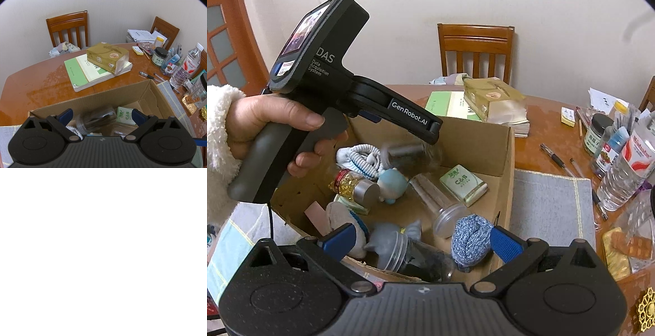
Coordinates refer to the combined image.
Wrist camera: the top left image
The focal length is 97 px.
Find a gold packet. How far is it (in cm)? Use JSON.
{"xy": [107, 57], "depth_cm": 29.4}
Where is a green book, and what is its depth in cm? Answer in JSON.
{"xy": [80, 73], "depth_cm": 33.1}
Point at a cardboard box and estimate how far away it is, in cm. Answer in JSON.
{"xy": [116, 96], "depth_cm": 21.4}
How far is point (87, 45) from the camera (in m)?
0.93
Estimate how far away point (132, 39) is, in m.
0.89
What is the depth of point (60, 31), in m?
0.72
